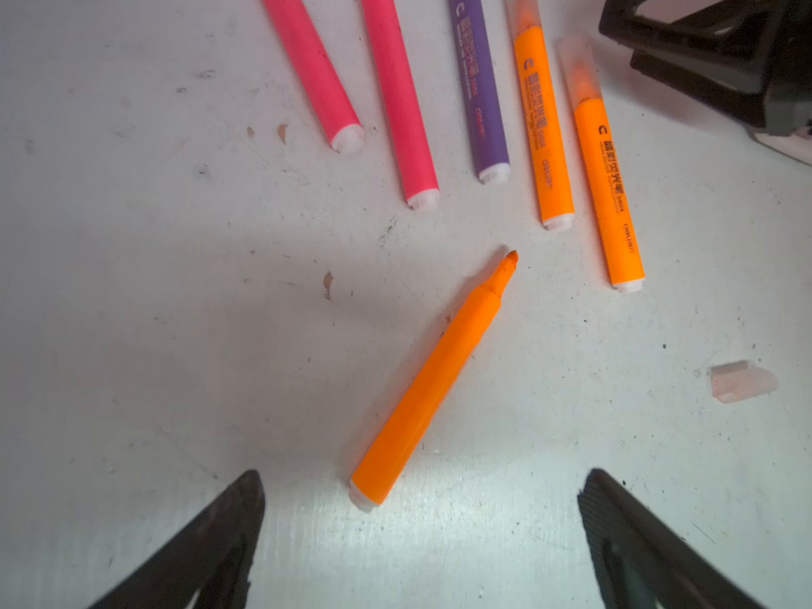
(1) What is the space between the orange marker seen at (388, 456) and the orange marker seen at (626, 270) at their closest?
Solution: 0.056 m
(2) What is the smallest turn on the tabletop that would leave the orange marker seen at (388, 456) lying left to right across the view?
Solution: 53 degrees
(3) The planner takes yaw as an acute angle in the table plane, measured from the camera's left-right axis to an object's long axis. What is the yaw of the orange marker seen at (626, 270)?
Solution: 84 degrees
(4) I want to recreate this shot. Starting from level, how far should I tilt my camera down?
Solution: 75 degrees
